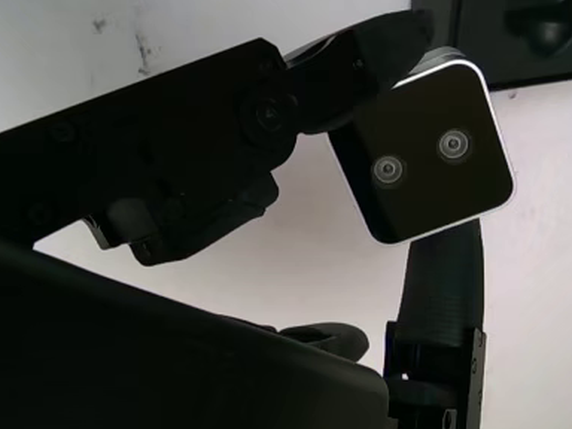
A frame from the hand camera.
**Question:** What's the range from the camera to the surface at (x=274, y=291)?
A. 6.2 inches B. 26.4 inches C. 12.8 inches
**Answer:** C

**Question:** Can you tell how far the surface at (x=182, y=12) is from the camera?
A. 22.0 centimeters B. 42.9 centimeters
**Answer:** A

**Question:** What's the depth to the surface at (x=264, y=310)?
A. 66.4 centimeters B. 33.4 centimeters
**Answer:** B

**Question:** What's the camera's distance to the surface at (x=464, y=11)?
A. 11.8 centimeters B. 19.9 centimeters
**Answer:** B

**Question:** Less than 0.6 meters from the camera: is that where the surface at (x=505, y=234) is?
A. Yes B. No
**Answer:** A

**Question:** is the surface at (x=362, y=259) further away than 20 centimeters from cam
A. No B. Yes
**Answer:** B

